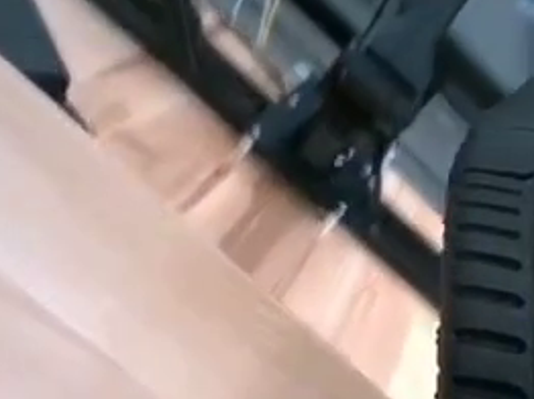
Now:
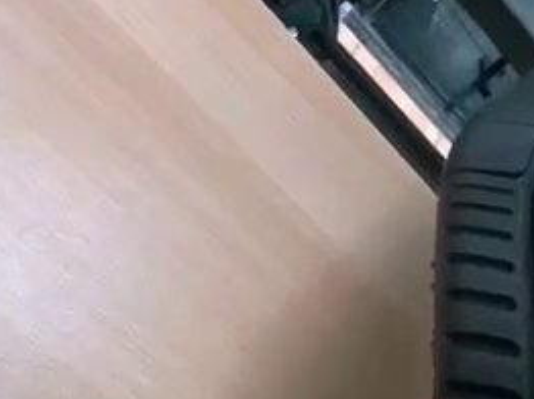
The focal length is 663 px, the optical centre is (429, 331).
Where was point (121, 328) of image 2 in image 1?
out of view
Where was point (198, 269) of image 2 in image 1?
out of view
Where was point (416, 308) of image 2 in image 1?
out of view
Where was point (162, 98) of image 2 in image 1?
out of view
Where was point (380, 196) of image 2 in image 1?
out of view
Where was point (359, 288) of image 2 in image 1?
out of view
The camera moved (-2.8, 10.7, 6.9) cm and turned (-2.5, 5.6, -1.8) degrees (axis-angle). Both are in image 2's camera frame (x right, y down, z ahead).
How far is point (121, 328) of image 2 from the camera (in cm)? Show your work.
In image 1: out of view, so can't triangulate
Estimated depth ≈ 12.3 cm
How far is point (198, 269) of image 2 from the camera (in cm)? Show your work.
In image 1: out of view, so can't triangulate
Estimated depth ≈ 14.7 cm
